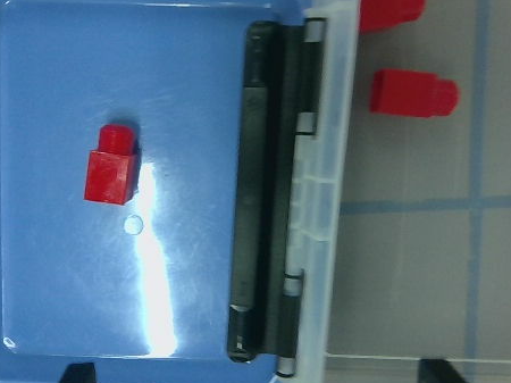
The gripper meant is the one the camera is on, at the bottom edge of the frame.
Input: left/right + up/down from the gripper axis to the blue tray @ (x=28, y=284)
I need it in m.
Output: 0.162 meters left, 0.053 meters down
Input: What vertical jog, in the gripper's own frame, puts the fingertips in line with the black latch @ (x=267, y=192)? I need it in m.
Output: 0.040 meters up
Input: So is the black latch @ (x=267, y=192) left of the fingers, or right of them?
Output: right
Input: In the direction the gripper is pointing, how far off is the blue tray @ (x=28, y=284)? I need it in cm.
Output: 25.6 centimeters
